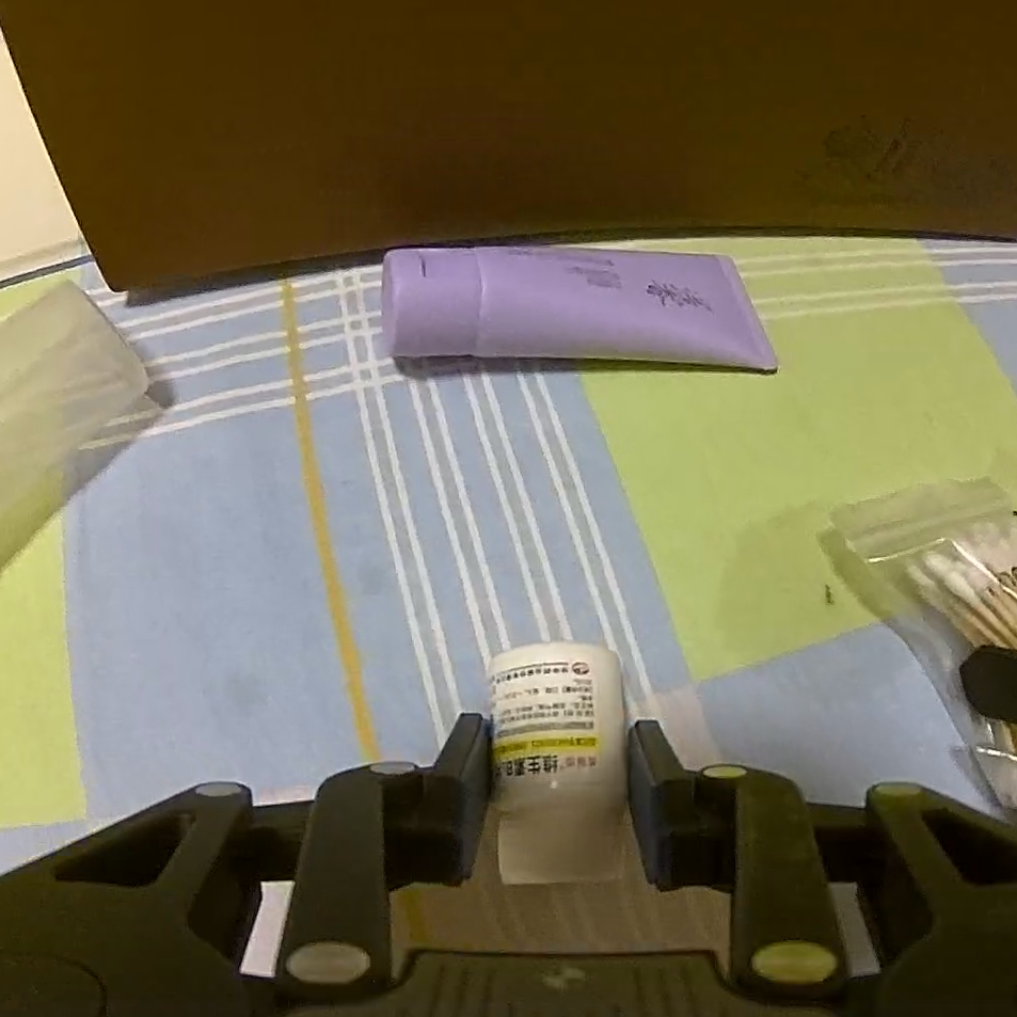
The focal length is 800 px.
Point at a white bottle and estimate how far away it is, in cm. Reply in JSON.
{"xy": [557, 696], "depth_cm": 14.4}
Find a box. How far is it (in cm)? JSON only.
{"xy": [266, 65], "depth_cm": 14.8}
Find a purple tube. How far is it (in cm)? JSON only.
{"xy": [462, 301], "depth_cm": 18.9}
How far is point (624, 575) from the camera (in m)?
0.19
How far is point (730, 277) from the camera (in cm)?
23.3
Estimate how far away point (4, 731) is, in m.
0.15
